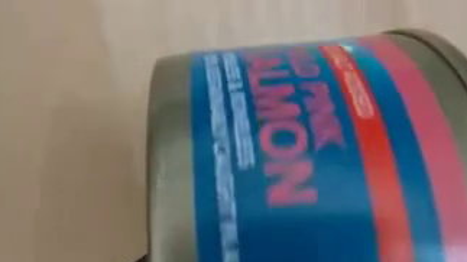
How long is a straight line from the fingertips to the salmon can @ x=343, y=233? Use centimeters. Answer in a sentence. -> The salmon can @ x=343, y=233 sits 5.4 centimetres from the gripper's fingertips.
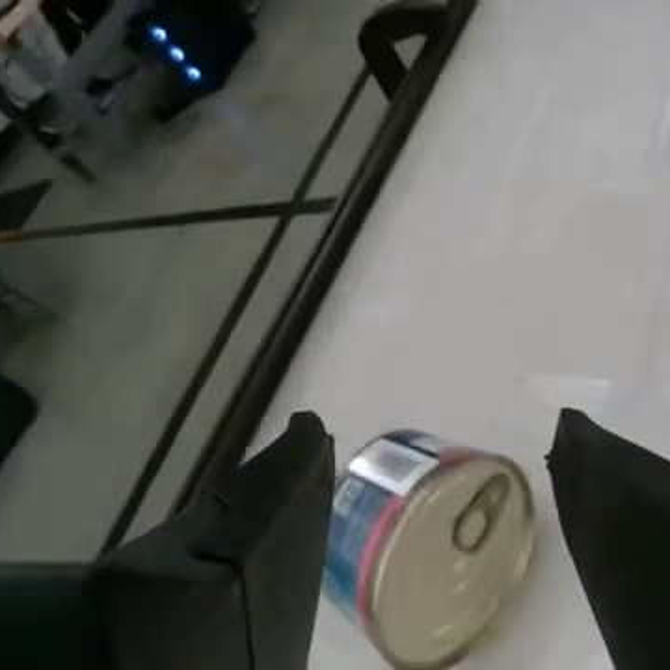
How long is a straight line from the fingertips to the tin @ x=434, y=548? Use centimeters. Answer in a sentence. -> The tin @ x=434, y=548 sits 12.5 centimetres from the gripper's fingertips.
